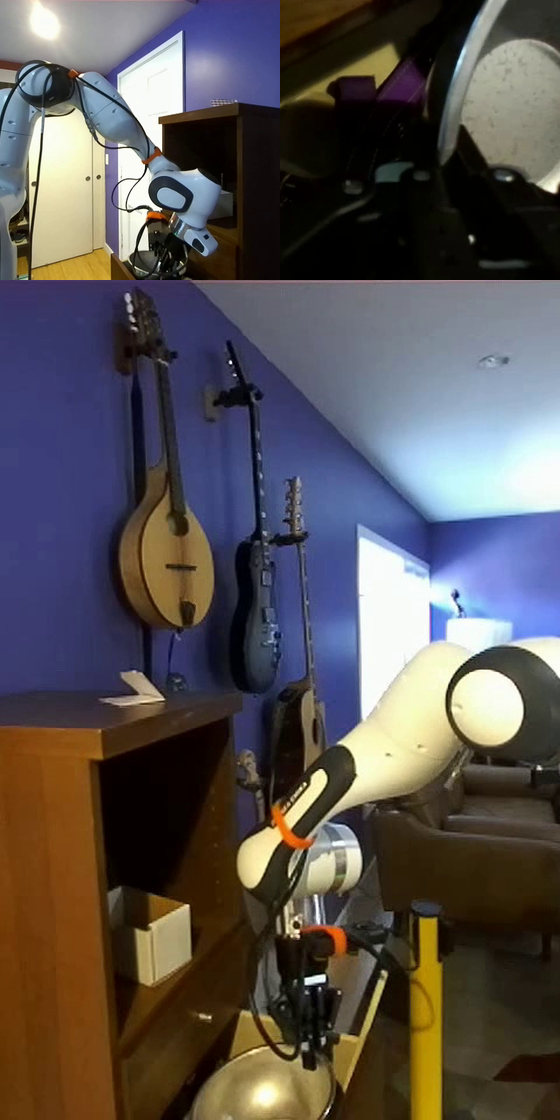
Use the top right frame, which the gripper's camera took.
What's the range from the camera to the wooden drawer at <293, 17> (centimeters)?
14.8 cm.
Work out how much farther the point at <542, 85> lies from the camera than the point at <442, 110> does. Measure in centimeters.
10.5 cm.
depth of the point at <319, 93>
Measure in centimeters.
33.0 cm.
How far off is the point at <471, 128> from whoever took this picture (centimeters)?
23.9 cm.
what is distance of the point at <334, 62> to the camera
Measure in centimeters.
33.6 cm.
